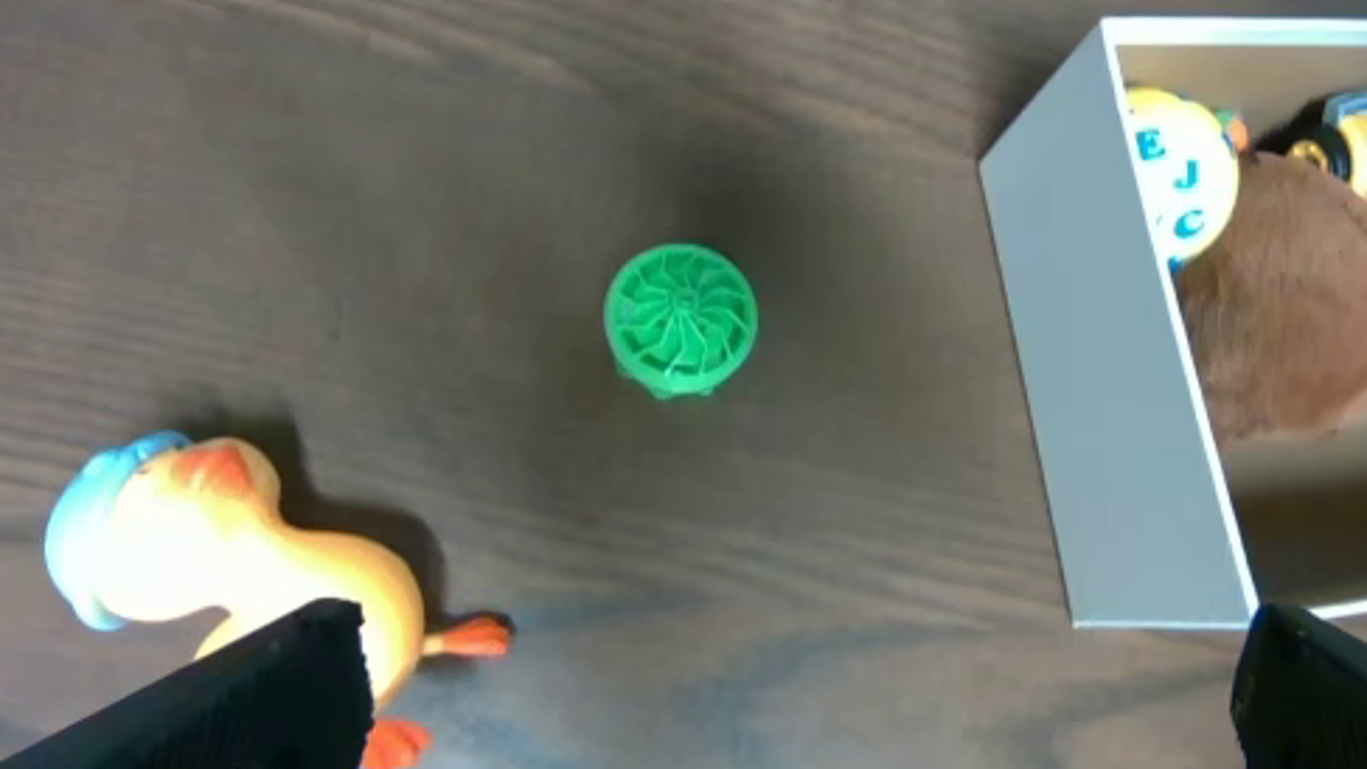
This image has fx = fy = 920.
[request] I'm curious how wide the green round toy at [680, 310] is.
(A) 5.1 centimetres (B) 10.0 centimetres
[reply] A
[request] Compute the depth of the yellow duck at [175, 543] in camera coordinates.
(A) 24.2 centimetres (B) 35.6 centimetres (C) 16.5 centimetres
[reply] A
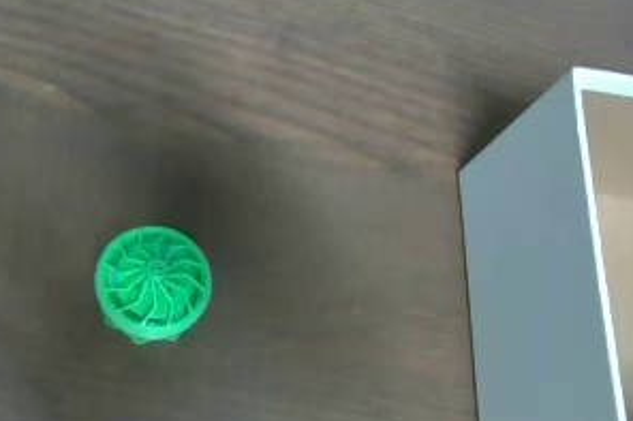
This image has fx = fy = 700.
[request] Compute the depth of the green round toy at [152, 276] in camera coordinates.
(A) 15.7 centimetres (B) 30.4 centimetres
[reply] B
